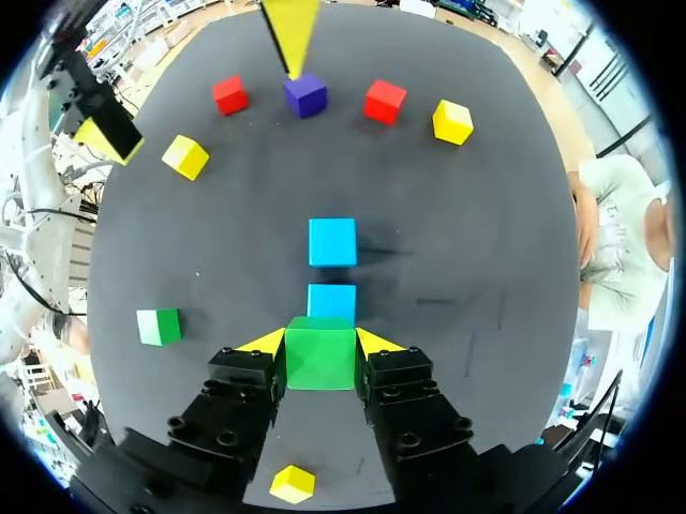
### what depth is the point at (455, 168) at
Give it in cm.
18.0 centimeters

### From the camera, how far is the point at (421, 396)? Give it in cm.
5.5 centimeters

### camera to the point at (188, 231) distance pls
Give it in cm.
17.9 centimeters

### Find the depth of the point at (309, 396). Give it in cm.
15.4 centimeters

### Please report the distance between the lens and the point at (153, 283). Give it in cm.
17.2 centimeters

